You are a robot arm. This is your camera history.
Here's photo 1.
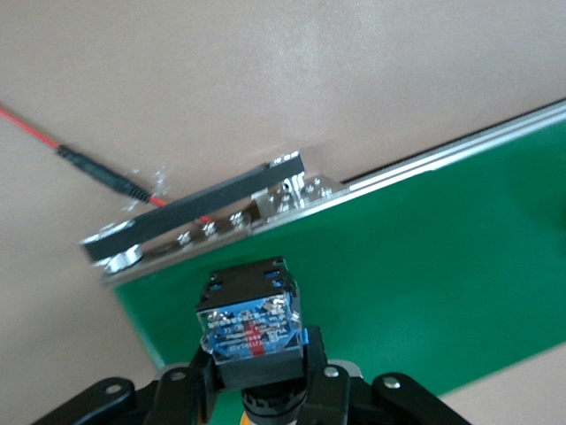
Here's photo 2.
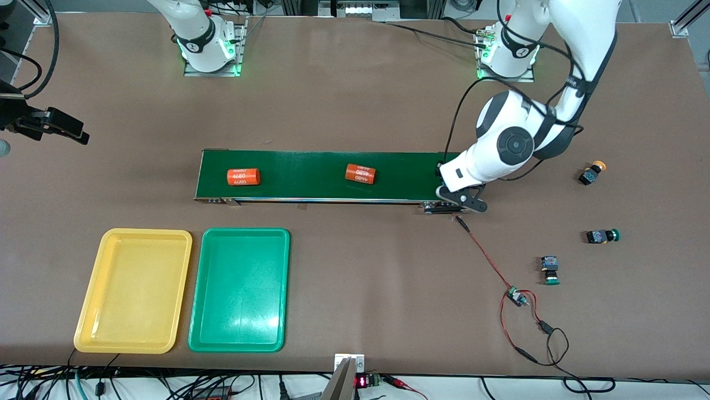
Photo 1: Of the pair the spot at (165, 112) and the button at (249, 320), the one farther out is the spot at (165, 112).
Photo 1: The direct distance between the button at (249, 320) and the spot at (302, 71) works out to 16.8 centimeters.
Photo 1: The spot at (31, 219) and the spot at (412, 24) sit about 28.1 centimeters from each other.
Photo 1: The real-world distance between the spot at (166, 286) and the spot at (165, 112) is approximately 11.0 centimeters.
